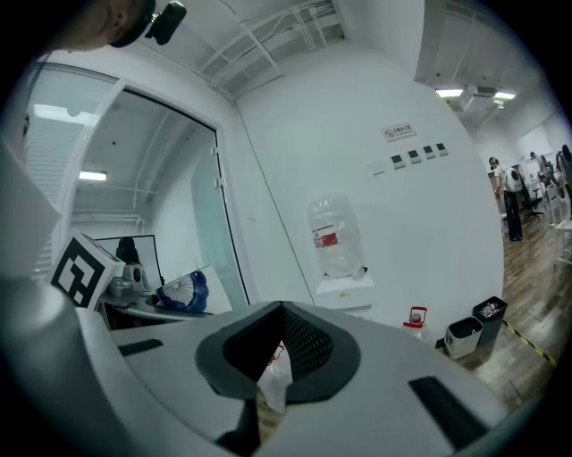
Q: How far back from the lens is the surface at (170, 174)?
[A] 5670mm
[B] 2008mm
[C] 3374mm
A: B
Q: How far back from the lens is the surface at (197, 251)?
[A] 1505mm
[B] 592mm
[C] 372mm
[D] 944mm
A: A
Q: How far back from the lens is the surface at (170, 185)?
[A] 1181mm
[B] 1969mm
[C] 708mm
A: B
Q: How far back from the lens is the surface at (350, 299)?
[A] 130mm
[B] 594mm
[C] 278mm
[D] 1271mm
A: B
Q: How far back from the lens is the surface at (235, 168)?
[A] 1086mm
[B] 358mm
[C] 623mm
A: A
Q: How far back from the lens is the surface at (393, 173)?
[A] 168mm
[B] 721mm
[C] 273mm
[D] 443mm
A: B
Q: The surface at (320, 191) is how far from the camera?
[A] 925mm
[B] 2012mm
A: A
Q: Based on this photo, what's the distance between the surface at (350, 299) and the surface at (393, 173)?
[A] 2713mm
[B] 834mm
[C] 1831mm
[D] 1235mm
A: B
